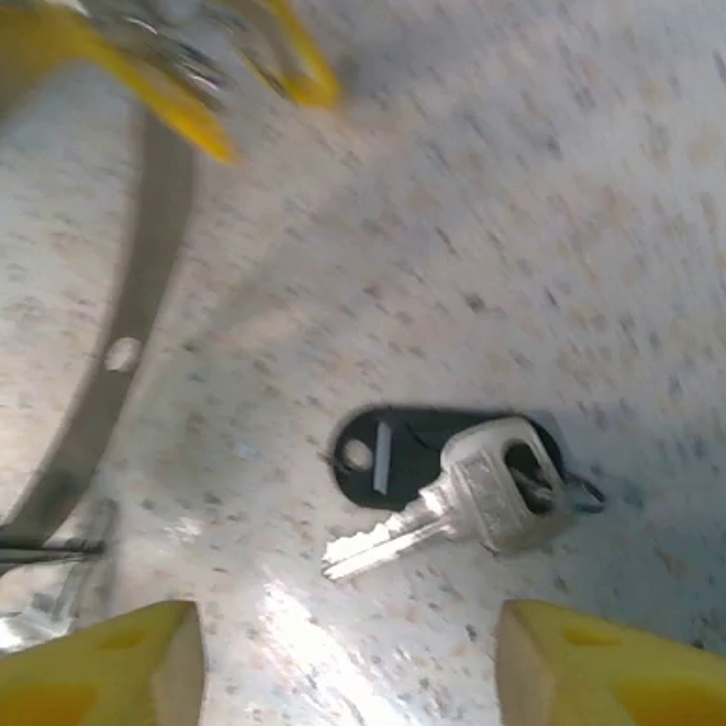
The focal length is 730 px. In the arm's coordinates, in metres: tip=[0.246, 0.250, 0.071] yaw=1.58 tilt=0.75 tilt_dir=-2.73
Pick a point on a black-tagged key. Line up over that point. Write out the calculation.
Black-tagged key: at (458, 482)
Going straight down, the gripper lands at: (450, 598)
Offset right in the picture ~ 0.002 m
Offset up in the picture ~ 0.023 m
Picture right, in the arm's axes = (cos(yaw), sin(yaw)) = (cos(1.58), sin(1.58)) = (-0.009, 1.000)
Picture up, in the arm's axes = (-sin(yaw), cos(yaw)) = (-1.000, -0.009)
Move = offset right * picture right + offset up * picture up = 0.002 * (-0.009, 1.000) + 0.023 * (-1.000, -0.009) = (-0.023, 0.002) m
Target = tip + move = (0.246, 0.250) + (-0.023, 0.002) = (0.223, 0.252) m
Length of the move = sqrt((-0.023)**2 + 0.002**2) = 0.023 m
Lined up already (within 0.02 m)? 0.023 >= 0.02, so no
